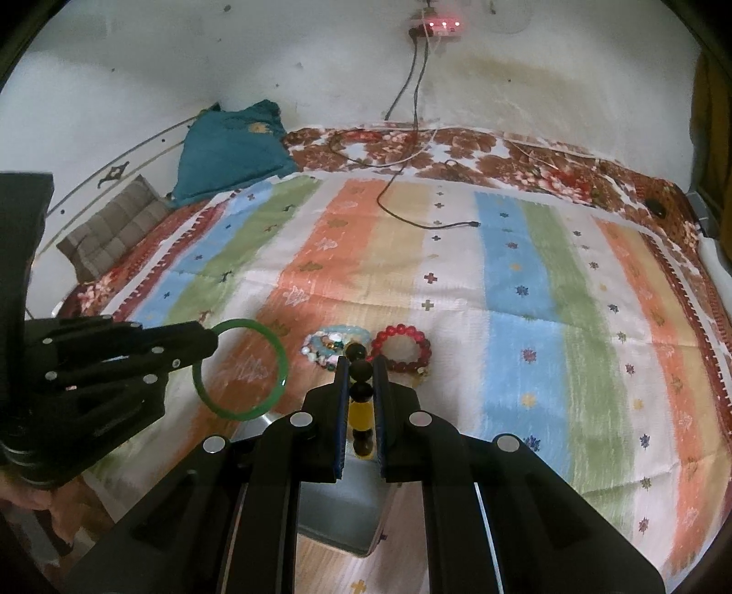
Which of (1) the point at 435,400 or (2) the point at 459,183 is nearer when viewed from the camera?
(1) the point at 435,400

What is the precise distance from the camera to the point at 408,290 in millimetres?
393

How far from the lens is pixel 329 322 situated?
1.205ft

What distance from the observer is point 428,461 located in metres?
0.061

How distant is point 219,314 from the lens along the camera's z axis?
0.386 meters

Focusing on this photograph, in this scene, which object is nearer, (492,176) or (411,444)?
(411,444)

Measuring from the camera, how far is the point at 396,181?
64.5cm

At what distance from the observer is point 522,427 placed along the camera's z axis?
241mm

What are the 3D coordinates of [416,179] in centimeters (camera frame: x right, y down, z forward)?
(12.9, -30.0, 65.2)

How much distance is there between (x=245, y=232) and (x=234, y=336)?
0.936 feet

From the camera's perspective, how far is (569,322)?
0.323 m

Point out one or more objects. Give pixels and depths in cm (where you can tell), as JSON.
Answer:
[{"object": "yellow-and-black bead bracelet", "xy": [362, 402]}, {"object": "grey box", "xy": [341, 512], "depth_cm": 20.4}, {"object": "pale bracelets", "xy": [334, 345]}, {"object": "bed", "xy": [526, 293], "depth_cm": 36.7}, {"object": "red bracelet", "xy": [403, 350]}]

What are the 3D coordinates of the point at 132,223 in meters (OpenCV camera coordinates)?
(-0.676, -0.222, 0.589)

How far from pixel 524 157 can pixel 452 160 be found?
241 millimetres

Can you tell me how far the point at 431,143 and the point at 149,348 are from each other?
90.1 centimetres

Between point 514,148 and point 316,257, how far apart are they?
2.381ft

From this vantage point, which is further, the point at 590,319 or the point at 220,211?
the point at 220,211

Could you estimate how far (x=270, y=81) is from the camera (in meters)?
0.827
